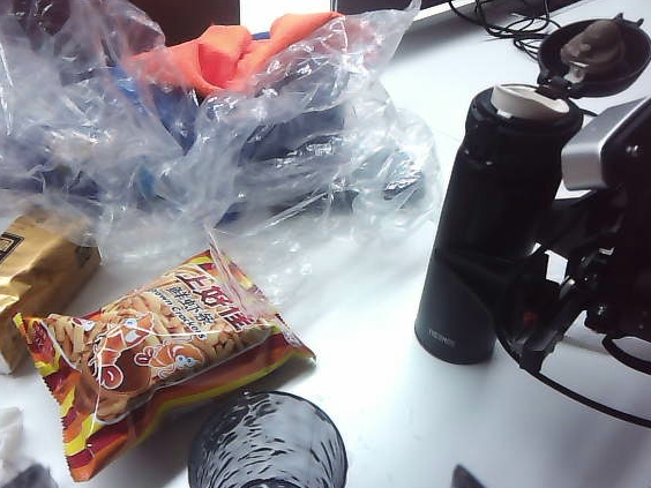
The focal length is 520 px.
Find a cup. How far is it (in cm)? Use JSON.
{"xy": [268, 471], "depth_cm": 31.9}
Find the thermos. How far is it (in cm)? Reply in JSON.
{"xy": [486, 217], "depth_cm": 32.0}
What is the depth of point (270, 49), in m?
0.504
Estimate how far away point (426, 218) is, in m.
0.558
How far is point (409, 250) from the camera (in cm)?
51.8
